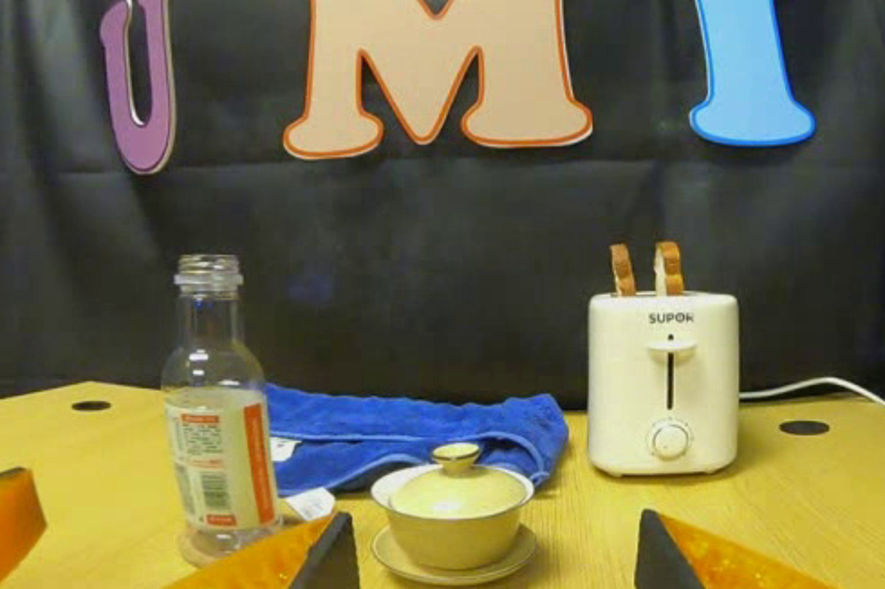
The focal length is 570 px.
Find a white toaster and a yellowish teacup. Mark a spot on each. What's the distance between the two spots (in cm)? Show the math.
White toaster: at (663, 378), depth ≈ 44.1 cm
Yellowish teacup: at (454, 512), depth ≈ 27.5 cm
Offset across the image ≈ 16.0 cm
Depth offset = 44.1 - 27.5 = 16.6 cm
Straight-line distance = √(offset across the image² + depth offset²) = √(16.0² + 16.6²) = 23.1 cm
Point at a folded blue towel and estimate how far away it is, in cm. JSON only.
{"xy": [416, 432], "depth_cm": 48.8}
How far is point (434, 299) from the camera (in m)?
0.686
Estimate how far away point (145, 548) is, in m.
0.289
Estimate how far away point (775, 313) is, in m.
0.653
